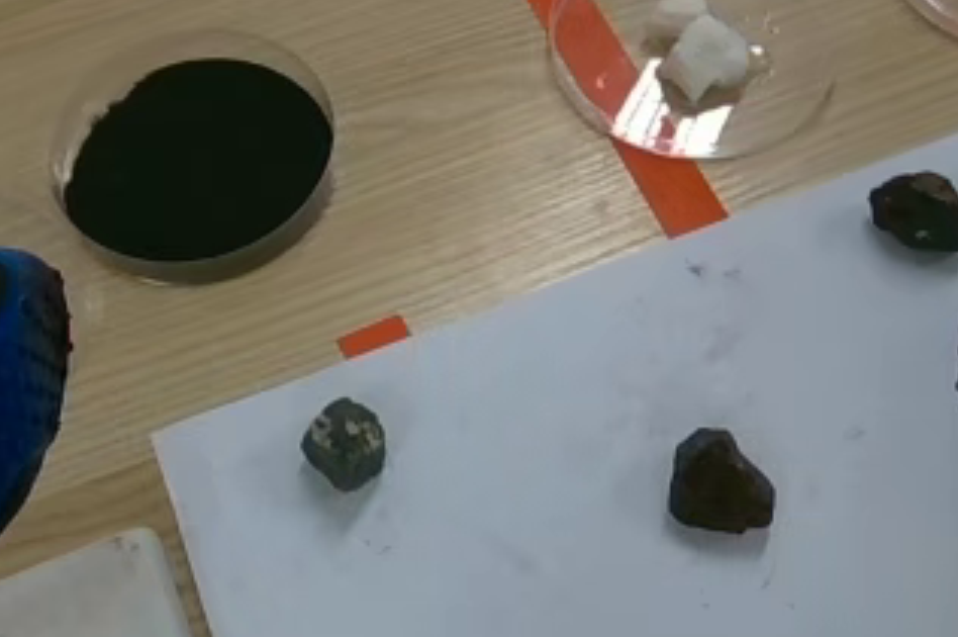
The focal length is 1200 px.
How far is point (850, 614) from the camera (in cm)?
29.8
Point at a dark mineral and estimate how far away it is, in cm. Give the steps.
Pixel: (720, 492)
Endpoints: (675, 473), (771, 487)
Apparent size = sqrt((771 - 675)**2 + (487 - 473)**2) = 97 px
True size ~ 2.4 cm
Depth = focal length * true size / apparent size = 1200 * 2.4 / 97 = 29.7 cm
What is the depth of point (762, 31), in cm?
39.2
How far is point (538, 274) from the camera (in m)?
0.351
